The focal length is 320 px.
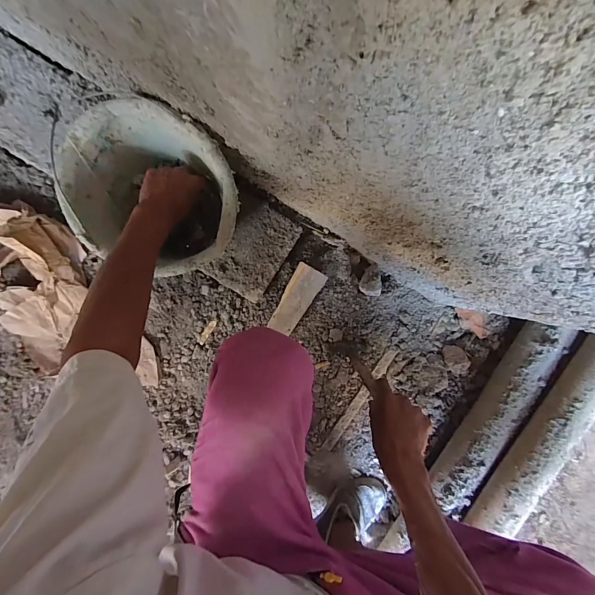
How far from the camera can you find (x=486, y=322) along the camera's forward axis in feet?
2.393

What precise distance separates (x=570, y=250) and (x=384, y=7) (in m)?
0.219

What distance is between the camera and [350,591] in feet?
1.410

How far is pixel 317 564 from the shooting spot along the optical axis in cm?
43.0

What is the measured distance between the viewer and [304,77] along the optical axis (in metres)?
0.222

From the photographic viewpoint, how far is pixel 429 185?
27.3 cm

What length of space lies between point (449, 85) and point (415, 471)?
1.377 feet

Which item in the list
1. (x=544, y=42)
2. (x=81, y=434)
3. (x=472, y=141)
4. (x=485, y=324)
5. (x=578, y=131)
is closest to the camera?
(x=544, y=42)

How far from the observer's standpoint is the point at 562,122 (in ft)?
0.499

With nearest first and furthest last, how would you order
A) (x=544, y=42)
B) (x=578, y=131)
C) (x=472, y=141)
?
(x=544, y=42) → (x=578, y=131) → (x=472, y=141)

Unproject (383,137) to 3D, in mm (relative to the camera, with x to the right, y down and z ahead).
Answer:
(66, -123, 248)

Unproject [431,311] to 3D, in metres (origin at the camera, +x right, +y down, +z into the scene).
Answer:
(0.301, 0.032, 0.725)

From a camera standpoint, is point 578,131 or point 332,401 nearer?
point 578,131

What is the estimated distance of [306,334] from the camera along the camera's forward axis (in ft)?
2.299

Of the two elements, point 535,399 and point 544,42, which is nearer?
point 544,42

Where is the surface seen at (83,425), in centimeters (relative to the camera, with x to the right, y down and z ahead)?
(-15.5, 9.3, 23.5)

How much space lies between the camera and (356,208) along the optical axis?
428mm

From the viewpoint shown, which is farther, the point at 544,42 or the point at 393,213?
the point at 393,213

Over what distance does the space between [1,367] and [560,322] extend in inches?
38.92

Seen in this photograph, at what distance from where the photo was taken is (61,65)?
60.9 centimetres

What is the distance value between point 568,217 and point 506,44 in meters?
0.136

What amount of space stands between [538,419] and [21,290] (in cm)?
104.7

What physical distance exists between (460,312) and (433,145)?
1.888 ft
